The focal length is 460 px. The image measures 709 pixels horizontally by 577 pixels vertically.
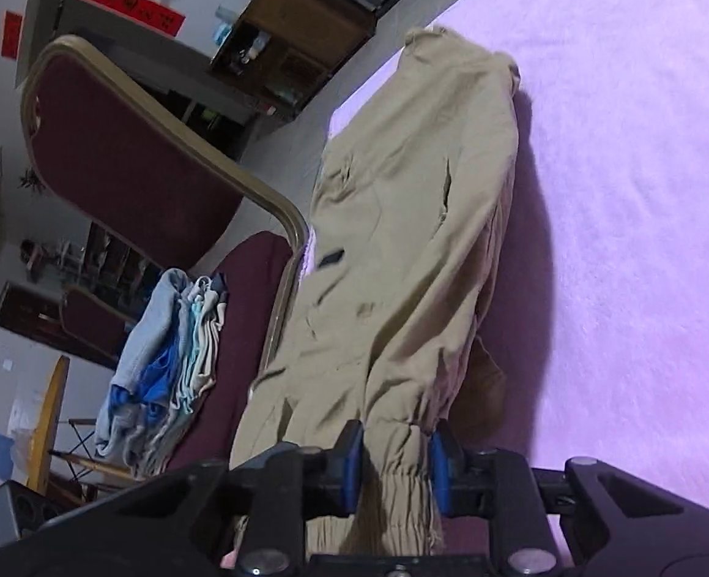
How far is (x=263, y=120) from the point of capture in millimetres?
3333

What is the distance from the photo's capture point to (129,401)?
1.600ft

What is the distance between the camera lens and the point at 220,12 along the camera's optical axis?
2180 millimetres

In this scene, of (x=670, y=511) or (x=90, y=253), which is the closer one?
(x=670, y=511)

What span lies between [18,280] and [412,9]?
15.785 feet

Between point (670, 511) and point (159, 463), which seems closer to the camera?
point (670, 511)

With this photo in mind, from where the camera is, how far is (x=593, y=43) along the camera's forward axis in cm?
28.1

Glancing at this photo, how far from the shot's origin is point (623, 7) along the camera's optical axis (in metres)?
0.264

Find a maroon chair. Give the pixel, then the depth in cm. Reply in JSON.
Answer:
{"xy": [133, 168], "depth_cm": 63.6}

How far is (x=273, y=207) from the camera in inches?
24.20

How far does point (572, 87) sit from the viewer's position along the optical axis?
28.6 cm

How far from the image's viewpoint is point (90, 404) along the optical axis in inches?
108.93

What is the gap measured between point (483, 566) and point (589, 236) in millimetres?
227

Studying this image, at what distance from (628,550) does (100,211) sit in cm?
89.2

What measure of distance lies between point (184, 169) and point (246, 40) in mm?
1915

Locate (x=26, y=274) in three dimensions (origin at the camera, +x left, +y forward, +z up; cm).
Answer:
(373.1, 417.1, 24.3)

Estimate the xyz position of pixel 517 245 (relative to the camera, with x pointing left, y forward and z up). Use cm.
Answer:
(-10.5, 28.2, 2.9)

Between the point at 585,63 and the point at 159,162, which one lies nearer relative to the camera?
the point at 585,63
